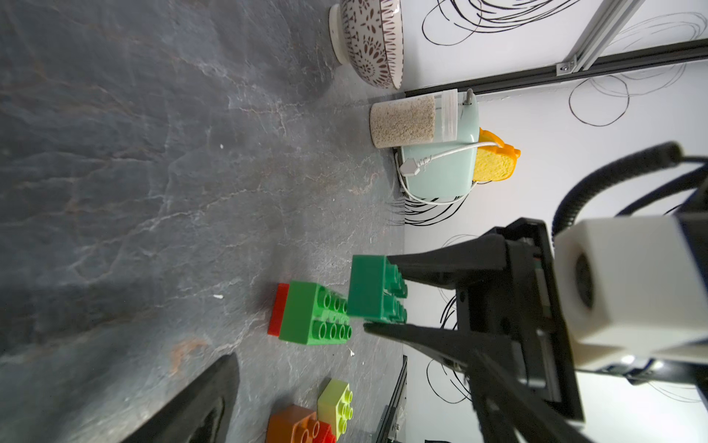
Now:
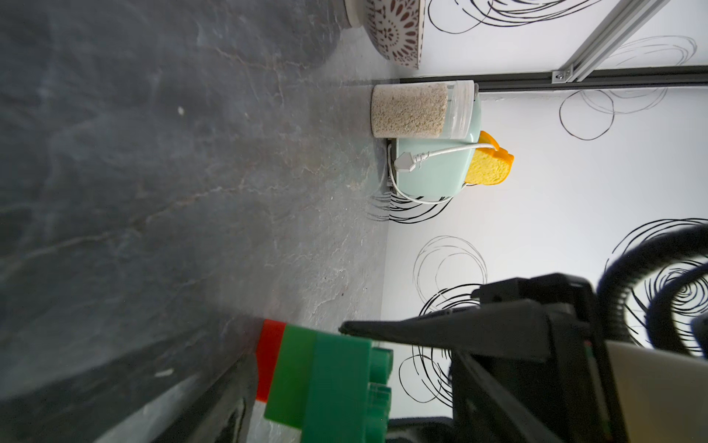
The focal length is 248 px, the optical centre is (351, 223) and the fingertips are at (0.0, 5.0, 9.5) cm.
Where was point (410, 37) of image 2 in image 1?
[383, 69]
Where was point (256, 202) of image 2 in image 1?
[270, 199]
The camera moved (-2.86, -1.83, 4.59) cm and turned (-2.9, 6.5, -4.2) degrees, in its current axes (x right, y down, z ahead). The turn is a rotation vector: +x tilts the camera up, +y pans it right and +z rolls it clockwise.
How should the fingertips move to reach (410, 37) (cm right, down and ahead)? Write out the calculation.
Same point in image 1: (383, 69)
Lens distortion: small
With the camera's turn undone = (383, 69) rotated by (2.9, -6.5, 4.2) degrees = (367, 55)
Shift in x = 367 - 410 = -43 px
Pixels from centre = 367 - 351 = 16 px
Depth = (focal length * move right - pixels from centre * move ahead) / shift = (248 * (-2.86) - 16 * 4.59) / (-43) = (-709.28 - 73.44) / (-43) = -782.72 / (-43) = 18.2 cm
Right of the camera ≈ 4.3 cm
Down from the camera ≈ -12.8 cm
Offset = (right, down, depth) - fingertips = (4.3, -12.8, 18.2) - (0.0, 5.0, 9.5) = (4.3, -17.8, 8.7) cm
Between the fingers? no
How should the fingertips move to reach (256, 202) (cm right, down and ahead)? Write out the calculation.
Same point in image 1: (270, 199)
Lens distortion: small
With the camera's turn undone = (270, 199) rotated by (2.9, -6.5, 4.2) degrees = (239, 178)
Shift in y = 178 - 202 = -24 px
Pixels from centre = 178 - 223 = -45 px
Depth = (focal length * move down - pixels from centre * move ahead) / shift = (248 * (-1.83) - (-45) * 4.59) / (-24) = (-453.84 - (-206.55)) / (-24) = -247.29 / (-24) = 10.3 cm
Right of the camera = (x - centre x) * depth / focal length = (256 - 351) * 10.3 / 248 = -3.9 cm
Down from the camera = (y - centre y) * depth / focal length = (202 - 223) * 10.3 / 248 = -0.9 cm
Offset = (right, down, depth) - fingertips = (-3.9, -0.9, 10.3) - (0.0, 5.0, 9.5) = (-3.9, -5.9, 0.8) cm
Between the fingers? no
